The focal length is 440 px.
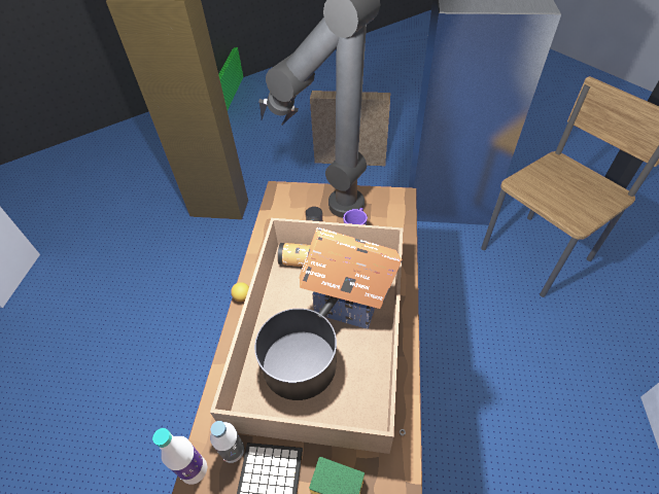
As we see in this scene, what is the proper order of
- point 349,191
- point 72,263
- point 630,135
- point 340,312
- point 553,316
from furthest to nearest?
1. point 72,263
2. point 553,316
3. point 630,135
4. point 349,191
5. point 340,312

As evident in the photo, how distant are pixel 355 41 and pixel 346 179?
0.42 meters

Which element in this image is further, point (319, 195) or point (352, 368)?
point (319, 195)

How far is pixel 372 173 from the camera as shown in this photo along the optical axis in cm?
283.9

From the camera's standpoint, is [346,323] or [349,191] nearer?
[346,323]

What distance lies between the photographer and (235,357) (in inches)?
42.75

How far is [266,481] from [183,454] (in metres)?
0.20

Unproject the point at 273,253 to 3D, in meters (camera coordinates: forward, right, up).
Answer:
(1.381, -0.176, -0.021)

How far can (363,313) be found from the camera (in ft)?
3.83

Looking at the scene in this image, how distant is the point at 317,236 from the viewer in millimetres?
1052

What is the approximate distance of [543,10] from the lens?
1661 mm

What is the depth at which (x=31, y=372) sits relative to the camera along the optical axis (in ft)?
6.61

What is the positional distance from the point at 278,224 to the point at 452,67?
1068mm

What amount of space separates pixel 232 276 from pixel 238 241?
24.7 cm

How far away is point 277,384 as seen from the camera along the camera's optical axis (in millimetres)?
1041

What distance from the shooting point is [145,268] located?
7.848 feet

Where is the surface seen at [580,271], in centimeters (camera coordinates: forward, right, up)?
(227.5, 129.2, -12.5)
